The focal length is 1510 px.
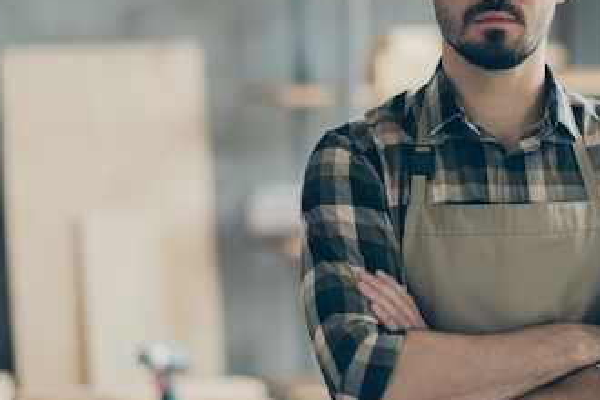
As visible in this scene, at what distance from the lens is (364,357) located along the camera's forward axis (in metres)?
2.18

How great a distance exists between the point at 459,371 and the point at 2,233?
3077 millimetres

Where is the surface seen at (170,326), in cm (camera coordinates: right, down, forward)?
(-43, 41, 497)

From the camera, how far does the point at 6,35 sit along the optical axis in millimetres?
4981

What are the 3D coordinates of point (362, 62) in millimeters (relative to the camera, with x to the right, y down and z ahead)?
(218, -476, 5220)

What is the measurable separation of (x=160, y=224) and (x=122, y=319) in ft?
1.11

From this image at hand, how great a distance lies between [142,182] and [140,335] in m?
0.50

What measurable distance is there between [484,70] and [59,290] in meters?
2.88

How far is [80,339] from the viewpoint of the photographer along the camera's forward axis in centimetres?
488

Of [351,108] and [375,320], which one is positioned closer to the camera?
[375,320]

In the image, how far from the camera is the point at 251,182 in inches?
202

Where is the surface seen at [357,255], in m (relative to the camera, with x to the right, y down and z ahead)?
(0.09, 0.08, 2.25)

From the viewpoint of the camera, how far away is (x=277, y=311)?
5162 millimetres

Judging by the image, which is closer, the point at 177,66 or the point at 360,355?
the point at 360,355

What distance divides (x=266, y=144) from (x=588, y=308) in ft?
9.58

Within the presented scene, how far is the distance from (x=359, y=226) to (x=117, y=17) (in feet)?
9.62

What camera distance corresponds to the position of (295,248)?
476 cm

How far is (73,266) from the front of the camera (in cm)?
491

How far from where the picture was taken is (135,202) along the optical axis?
16.3 feet

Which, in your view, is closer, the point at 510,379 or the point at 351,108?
the point at 510,379

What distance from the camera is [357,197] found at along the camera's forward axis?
2.26 metres
